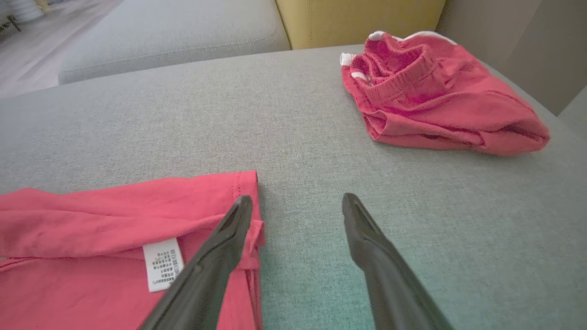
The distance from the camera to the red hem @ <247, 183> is 6.2in.
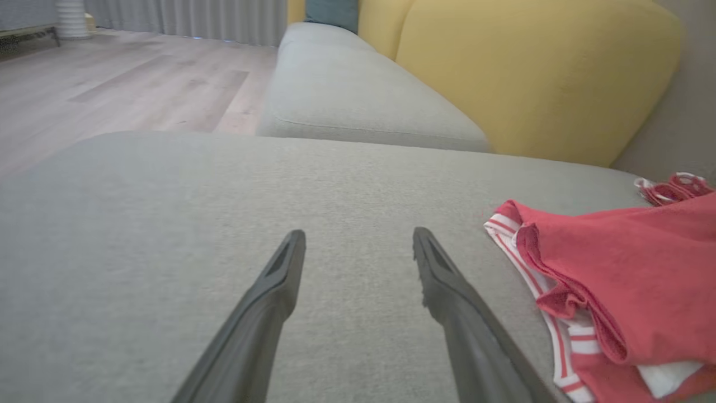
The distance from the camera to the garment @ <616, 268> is 8.2in.
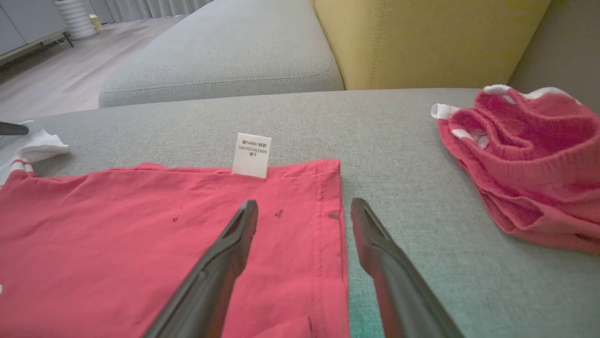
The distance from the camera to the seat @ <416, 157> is 8.1in.
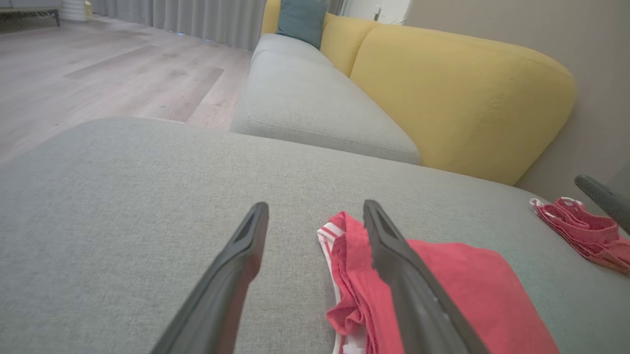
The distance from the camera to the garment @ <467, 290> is 8.1in.
